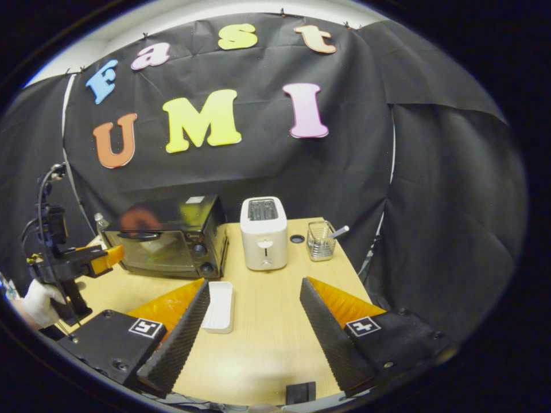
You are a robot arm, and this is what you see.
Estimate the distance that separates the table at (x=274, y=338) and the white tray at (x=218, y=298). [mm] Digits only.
188

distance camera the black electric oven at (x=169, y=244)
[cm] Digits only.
39.4

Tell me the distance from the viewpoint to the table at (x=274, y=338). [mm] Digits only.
302

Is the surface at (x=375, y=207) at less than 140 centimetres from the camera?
yes

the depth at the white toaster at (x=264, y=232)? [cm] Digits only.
46.2

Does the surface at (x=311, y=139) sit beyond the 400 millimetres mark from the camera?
yes

